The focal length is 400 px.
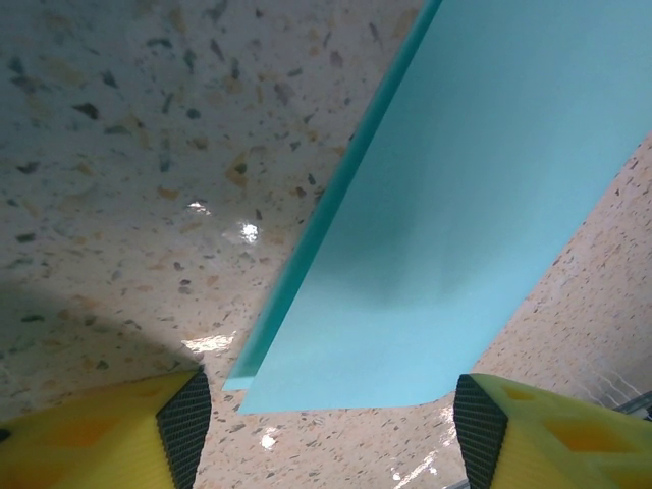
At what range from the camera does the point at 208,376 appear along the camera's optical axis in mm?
93

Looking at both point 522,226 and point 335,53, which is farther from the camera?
point 522,226

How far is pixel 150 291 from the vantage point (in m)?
0.072

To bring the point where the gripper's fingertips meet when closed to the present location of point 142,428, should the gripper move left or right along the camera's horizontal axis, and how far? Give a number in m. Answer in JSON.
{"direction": "left", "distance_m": 0.031}

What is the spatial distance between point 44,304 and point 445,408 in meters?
0.167

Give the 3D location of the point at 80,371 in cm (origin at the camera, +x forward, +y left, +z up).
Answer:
(7.6, 4.7, -2.5)

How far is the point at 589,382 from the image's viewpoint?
294 mm

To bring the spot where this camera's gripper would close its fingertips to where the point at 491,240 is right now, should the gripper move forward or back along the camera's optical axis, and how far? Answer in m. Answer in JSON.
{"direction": "forward", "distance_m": 0.023}

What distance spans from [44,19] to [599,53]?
10.8 cm

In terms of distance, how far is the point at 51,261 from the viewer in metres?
0.061

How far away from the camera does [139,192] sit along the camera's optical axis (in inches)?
2.41

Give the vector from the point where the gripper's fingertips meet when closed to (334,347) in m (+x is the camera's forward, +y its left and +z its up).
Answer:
(0.017, -0.001, 0.005)

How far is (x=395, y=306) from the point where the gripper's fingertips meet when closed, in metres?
0.031

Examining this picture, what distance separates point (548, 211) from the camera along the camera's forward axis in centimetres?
12.1

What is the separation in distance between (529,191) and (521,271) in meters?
0.036

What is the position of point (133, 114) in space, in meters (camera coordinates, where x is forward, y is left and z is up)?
(0.055, 0.027, 0.018)

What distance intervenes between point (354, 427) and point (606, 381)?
0.285m

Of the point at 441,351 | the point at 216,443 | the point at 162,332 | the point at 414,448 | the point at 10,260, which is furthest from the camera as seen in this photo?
the point at 414,448

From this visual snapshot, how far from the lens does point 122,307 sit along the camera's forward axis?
72mm

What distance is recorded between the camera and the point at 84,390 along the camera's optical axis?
7.9 centimetres

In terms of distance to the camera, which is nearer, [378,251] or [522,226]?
[378,251]

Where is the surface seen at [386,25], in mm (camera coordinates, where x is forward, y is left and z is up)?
(64, -10, 35)

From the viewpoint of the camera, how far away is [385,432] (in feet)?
0.537

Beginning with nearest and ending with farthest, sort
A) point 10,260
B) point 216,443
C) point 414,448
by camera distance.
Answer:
point 10,260 < point 216,443 < point 414,448

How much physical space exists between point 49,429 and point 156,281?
0.028m

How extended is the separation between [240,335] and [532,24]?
8.9cm

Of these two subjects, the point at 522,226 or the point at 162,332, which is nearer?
the point at 162,332
